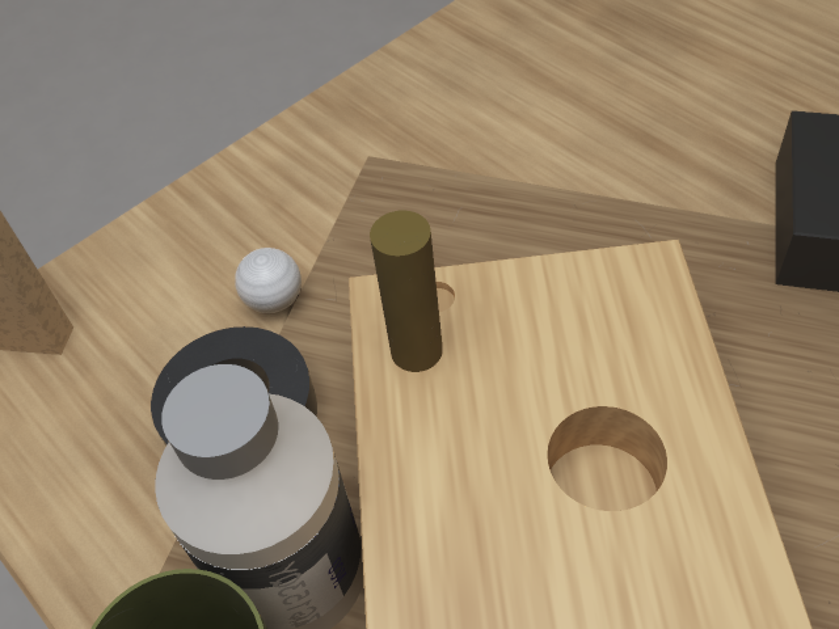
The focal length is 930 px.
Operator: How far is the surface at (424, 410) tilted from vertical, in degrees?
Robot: 90
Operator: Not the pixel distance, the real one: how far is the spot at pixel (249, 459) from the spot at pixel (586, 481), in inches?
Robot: 5
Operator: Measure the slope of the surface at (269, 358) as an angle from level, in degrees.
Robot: 0
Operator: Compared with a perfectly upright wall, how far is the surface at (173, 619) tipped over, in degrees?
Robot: 2
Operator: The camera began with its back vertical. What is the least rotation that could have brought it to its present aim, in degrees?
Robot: 52
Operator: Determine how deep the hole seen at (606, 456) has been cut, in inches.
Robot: 1
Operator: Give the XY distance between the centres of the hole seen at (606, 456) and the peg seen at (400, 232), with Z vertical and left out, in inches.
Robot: 3
